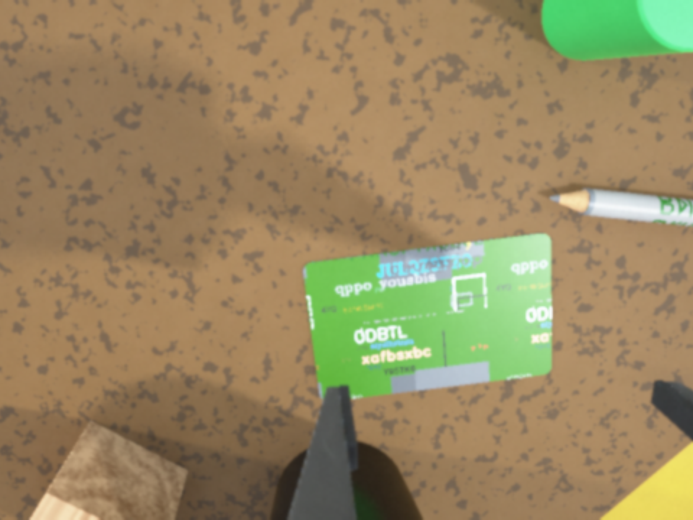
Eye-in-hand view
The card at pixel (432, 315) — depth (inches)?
~8.5 inches
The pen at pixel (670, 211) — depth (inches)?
~8.0 inches
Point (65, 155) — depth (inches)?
~7.5 inches
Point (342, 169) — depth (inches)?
~7.8 inches
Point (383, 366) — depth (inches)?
~8.6 inches
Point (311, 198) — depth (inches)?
~7.9 inches
